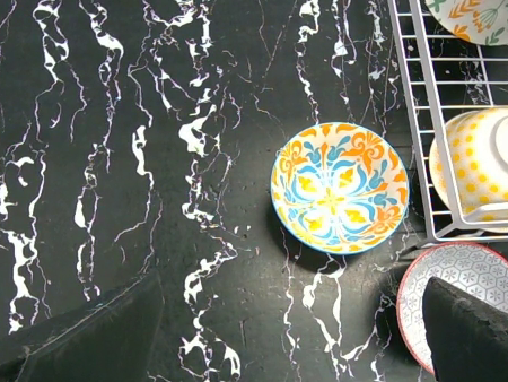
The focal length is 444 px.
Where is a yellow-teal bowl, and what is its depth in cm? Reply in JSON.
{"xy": [339, 186], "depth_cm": 42.9}
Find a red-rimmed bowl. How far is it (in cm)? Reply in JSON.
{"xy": [472, 270], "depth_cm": 39.9}
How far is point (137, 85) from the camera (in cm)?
44.9
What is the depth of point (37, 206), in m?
0.408
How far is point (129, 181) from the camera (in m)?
0.423
